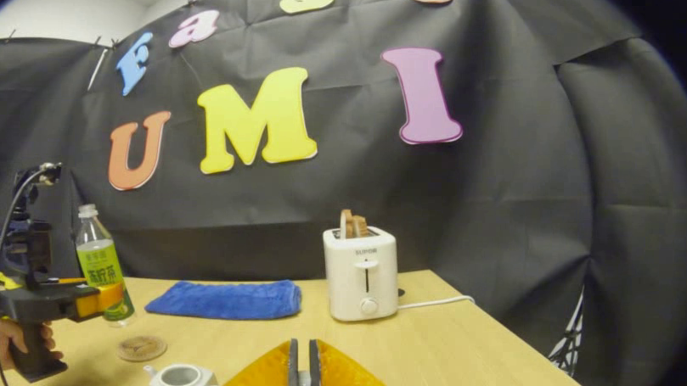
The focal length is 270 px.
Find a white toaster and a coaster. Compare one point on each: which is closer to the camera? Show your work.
White toaster: at (361, 274), depth: about 44.1 cm
Coaster: at (142, 348), depth: about 34.4 cm
Depths: 34.4 < 44.1
Closer: coaster
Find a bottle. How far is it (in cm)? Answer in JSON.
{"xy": [100, 263], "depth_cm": 26.2}
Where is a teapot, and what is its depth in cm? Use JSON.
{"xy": [180, 382], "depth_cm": 21.4}
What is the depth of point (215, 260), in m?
0.759
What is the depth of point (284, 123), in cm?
69.1
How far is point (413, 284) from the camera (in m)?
0.602
